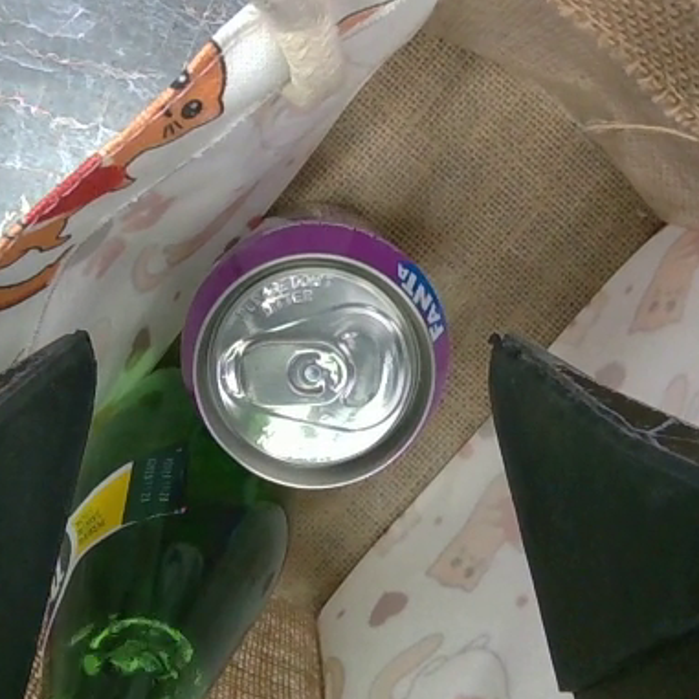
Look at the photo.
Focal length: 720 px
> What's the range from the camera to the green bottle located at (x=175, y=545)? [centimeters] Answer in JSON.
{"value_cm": 16}
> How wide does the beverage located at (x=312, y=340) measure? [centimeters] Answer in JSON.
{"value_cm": 6}
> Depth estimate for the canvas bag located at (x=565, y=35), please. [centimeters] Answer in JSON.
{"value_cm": 15}
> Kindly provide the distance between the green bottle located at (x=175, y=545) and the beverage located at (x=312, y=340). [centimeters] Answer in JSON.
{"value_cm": 6}
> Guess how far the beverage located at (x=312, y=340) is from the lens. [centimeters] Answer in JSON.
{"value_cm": 16}
